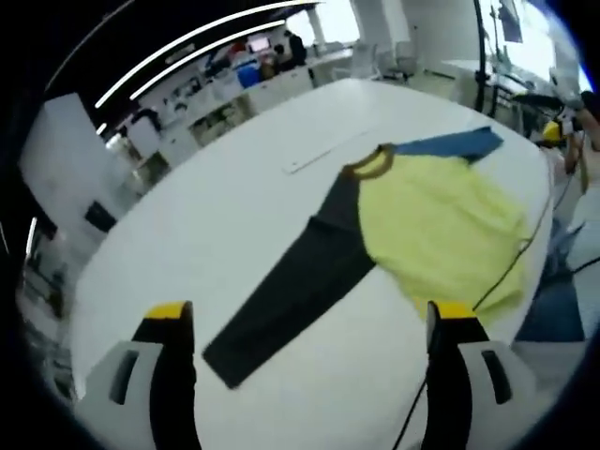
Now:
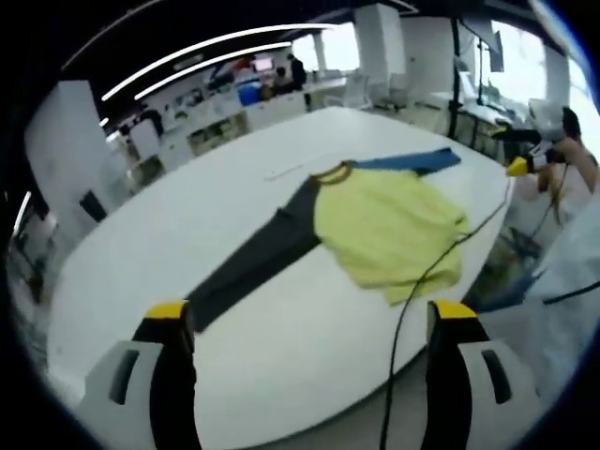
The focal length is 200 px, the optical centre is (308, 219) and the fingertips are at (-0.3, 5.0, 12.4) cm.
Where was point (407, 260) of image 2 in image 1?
[471, 277]
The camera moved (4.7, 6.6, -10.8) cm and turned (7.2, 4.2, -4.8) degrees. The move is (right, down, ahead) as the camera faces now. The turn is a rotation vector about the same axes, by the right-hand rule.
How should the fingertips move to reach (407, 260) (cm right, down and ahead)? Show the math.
Match in image 1: (471, 277)
Lens distortion: too large to triangulate
Depth by eye ≈ 31.6 cm
Right of the camera ≈ 17.5 cm
Down from the camera ≈ 7.1 cm
From the fingertips = (right, down, depth) - fingertips = (17.5, 7.1, 31.6) - (-0.3, 5.0, 12.4) = (17.8, 2.1, 19.2) cm
Would closing now pinch that exact spot? no
